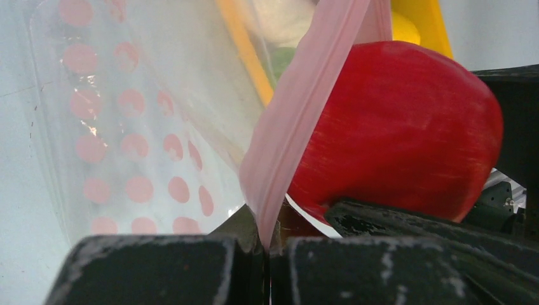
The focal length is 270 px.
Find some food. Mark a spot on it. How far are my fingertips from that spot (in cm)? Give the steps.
Where the fingertips would meet: pixel (268, 188), depth ~ 14.9 cm
Food: pixel (405, 145), depth ~ 9.1 cm
Forward = object depth - fingertip depth = 9.1 - 14.9 = -5.8 cm
Right of the fingertips ~ 4.7 cm
Down from the fingertips ~ -2.1 cm
Straight-line distance = sqrt(forward**2 + right**2 + down**2) = sqrt((-5.8)**2 + 4.7**2 + (-2.1)**2) = 7.8 cm
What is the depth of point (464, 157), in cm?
9.2
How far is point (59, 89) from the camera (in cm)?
26.1
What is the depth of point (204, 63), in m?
0.302
